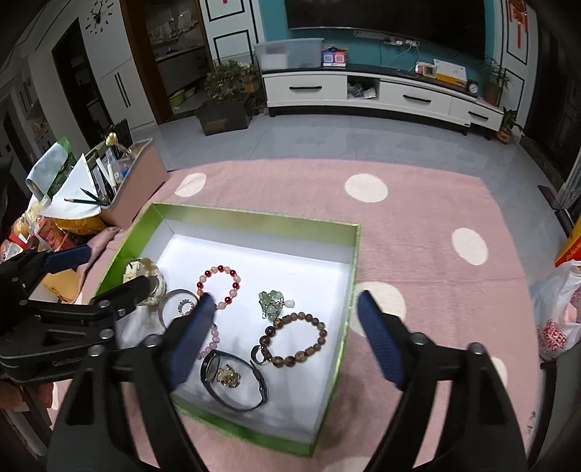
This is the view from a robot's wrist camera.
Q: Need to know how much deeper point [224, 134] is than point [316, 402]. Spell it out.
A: One hundred thirty-four centimetres.
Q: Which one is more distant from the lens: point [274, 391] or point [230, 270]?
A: Point [230, 270].
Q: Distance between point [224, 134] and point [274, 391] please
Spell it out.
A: One hundred sixty-seven centimetres.
